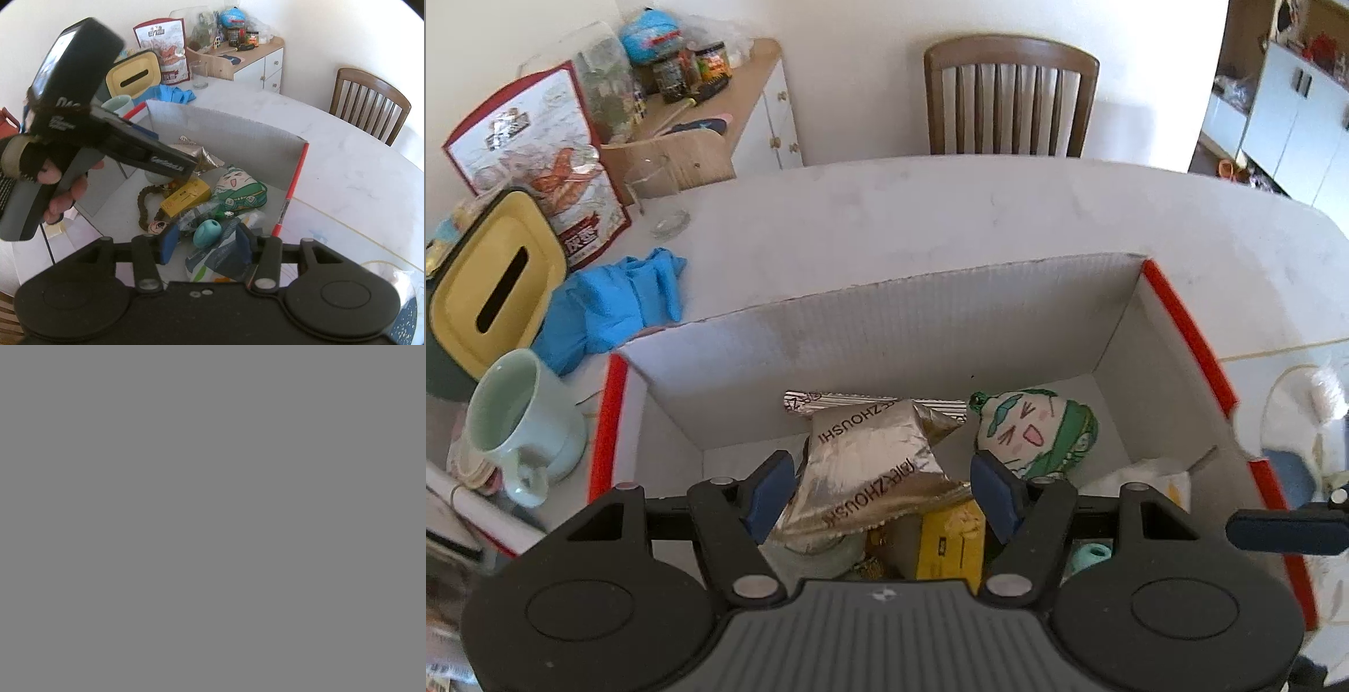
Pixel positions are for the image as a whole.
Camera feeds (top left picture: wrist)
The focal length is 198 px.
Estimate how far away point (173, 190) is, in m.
0.311
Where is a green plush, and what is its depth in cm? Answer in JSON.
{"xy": [240, 192], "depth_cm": 26.6}
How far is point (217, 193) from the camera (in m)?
0.276
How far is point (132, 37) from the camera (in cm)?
55.7
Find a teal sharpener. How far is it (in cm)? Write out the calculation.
Position in the image: (206, 234)
Edges: (195, 246), (218, 222)
Span in the image = √((218 − 195)² + (246 − 222)²) = 33 px
Physical span ≈ 4.0 cm
Distance from the camera = focal length × physical span ÷ span in the image = 198 × 4.0 ÷ 33 = 24.0 cm
